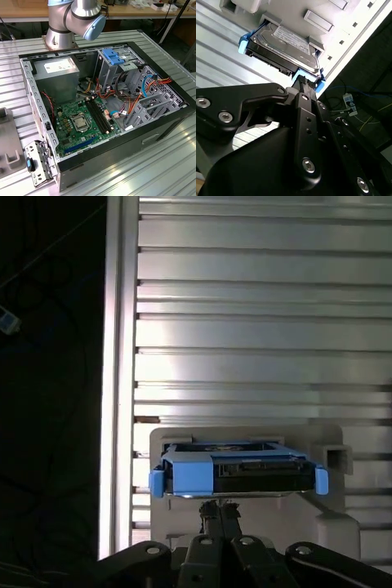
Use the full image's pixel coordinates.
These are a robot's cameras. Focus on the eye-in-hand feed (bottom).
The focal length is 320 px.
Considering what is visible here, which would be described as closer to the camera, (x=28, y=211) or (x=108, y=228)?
(x=108, y=228)

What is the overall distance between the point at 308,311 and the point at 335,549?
26.0cm

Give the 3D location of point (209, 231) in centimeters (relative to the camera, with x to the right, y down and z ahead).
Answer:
(1.6, -19.0, 38.3)

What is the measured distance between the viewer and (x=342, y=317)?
1.241 ft

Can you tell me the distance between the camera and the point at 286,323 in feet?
1.24

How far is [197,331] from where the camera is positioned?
0.38 meters

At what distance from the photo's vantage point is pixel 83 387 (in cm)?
119.0

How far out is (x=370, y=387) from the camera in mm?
374

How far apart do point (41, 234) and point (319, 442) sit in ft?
4.27

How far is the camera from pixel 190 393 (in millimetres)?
371

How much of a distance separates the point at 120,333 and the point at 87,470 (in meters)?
0.92

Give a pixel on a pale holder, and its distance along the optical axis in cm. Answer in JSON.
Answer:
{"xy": [328, 522], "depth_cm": 22.3}

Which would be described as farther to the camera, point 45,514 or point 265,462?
point 45,514

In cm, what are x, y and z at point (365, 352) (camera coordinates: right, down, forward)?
(19.9, -4.6, 37.6)

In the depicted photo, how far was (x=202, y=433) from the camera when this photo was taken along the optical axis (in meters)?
0.36

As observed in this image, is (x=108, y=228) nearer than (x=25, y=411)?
Yes

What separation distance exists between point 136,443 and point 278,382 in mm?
177

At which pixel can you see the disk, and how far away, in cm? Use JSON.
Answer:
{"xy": [238, 468], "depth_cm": 21.3}

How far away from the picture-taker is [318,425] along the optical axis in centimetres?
36.5
